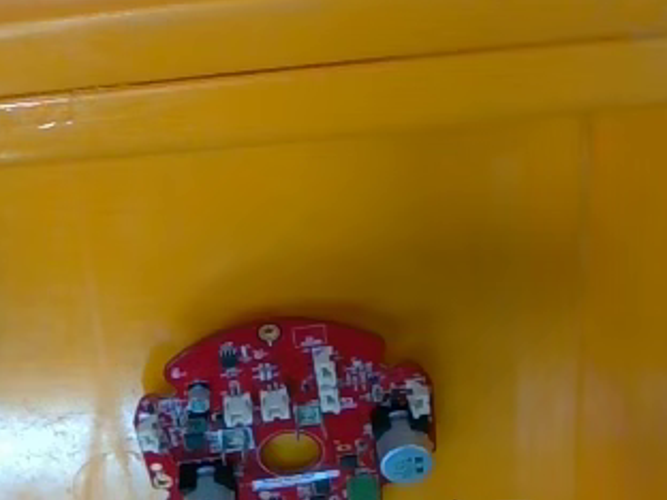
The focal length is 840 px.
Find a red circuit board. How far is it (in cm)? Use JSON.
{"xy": [334, 387], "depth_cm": 24.7}
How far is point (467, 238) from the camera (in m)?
0.250
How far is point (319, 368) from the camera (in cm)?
24.5
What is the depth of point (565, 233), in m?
0.250
